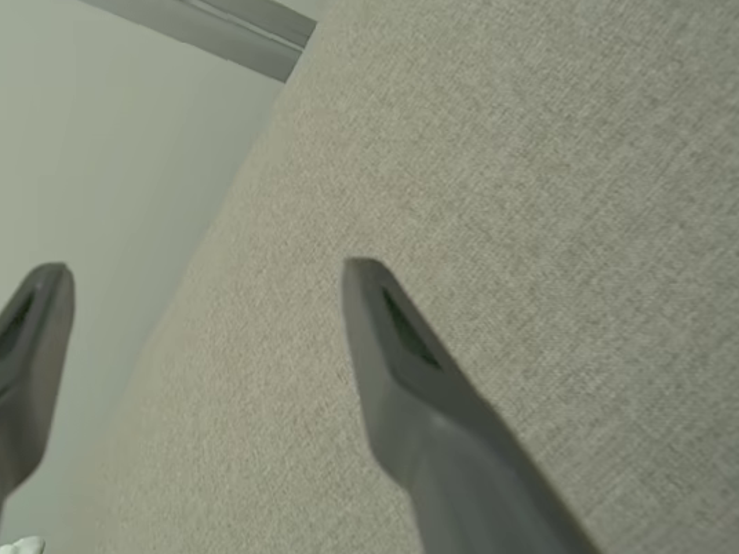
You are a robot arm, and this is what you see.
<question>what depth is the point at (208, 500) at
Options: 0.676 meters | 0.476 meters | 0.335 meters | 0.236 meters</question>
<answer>0.335 meters</answer>
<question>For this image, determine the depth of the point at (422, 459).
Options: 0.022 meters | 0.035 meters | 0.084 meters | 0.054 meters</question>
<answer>0.084 meters</answer>
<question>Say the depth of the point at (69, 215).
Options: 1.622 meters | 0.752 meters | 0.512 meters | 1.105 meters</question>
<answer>0.752 meters</answer>
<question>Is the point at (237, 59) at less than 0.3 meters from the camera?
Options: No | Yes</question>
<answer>No</answer>
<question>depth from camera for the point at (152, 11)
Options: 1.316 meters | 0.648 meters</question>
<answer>0.648 meters</answer>
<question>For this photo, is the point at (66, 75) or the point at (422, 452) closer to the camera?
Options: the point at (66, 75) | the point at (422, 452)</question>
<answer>the point at (422, 452)</answer>
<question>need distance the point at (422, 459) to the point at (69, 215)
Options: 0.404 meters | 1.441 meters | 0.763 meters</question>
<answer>0.763 meters</answer>
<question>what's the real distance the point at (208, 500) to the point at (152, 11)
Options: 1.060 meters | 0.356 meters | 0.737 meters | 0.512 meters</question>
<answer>0.512 meters</answer>
